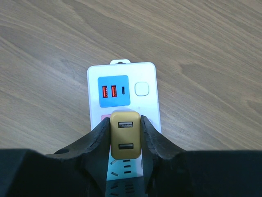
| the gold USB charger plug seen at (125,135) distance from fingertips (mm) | 14 |
